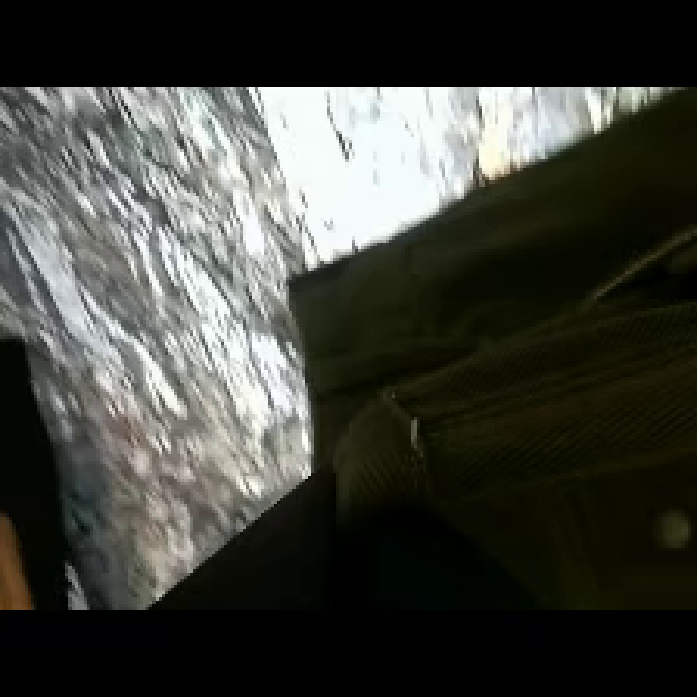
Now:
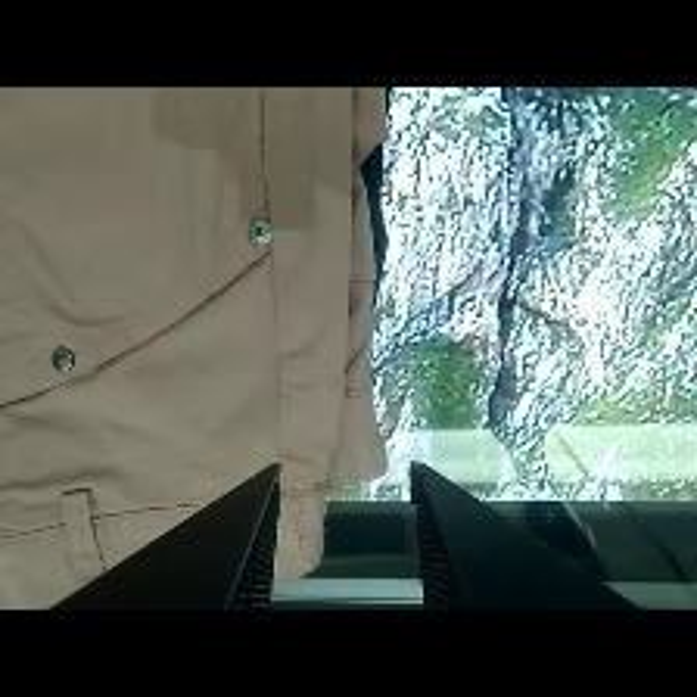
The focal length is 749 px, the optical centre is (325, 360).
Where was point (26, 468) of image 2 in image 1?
out of view
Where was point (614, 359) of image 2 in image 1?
out of view
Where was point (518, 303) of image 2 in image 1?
out of view
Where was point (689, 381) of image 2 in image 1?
out of view
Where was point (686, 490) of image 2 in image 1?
out of view
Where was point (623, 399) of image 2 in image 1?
out of view
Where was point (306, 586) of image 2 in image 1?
out of view
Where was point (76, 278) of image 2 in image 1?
out of view
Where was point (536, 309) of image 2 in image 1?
out of view
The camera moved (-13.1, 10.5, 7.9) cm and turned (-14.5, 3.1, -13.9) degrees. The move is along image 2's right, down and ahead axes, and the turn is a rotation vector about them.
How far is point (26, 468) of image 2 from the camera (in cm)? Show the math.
In image 1: out of view, so can't triangulate
Depth by eye ~ 29.2 cm
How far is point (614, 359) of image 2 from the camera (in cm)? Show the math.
In image 1: out of view, so can't triangulate
Depth by eye ~ 27.4 cm
